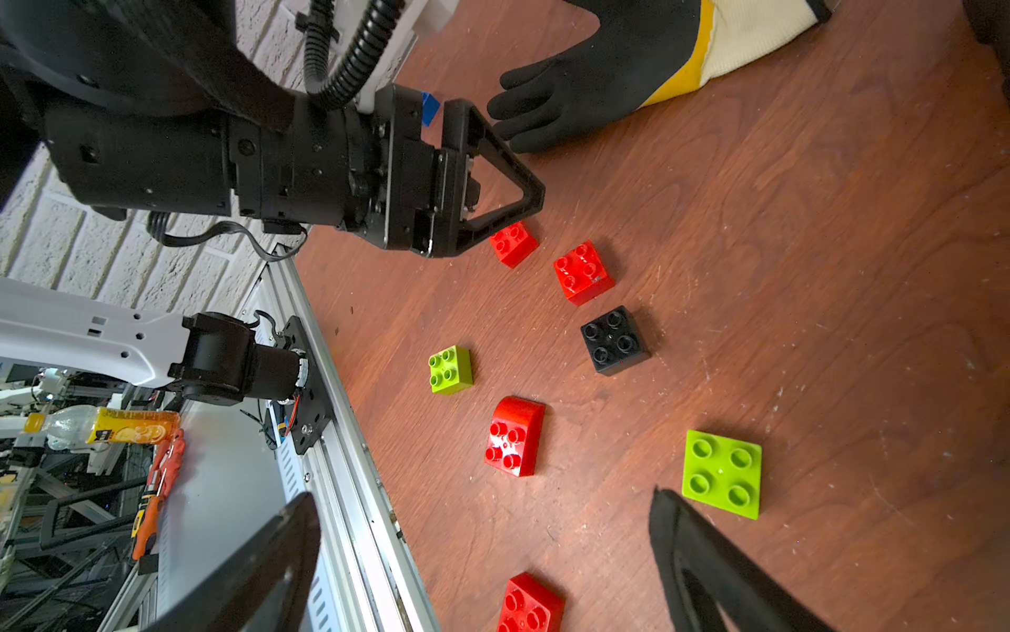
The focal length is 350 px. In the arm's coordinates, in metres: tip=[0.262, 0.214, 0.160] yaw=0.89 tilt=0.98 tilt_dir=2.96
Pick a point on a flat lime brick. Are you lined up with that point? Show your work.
Flat lime brick: at (722, 474)
Spot straight below the gripper: (638, 480)
Error right in the image ≈ 0.045 m
Error up in the image ≈ 0.006 m
Image right, in the arm's axes = (cos(yaw), sin(yaw)) = (cos(0.89), sin(0.89)) = (0.629, 0.777)
Image up, in the arm's axes = (-sin(yaw), cos(yaw)) = (-0.777, 0.629)
Move = error right × image right + error up × image up = 0.045 × (0.629, 0.777) + 0.006 × (-0.777, 0.629) = (0.024, 0.039) m
Target = tip + move = (0.262, 0.214) + (0.024, 0.039) = (0.286, 0.253) m
Length of the move = √(0.024² + 0.039²) = 0.046 m
Lined up (within 0.02 m)? 0.046 ≥ 0.02, so no
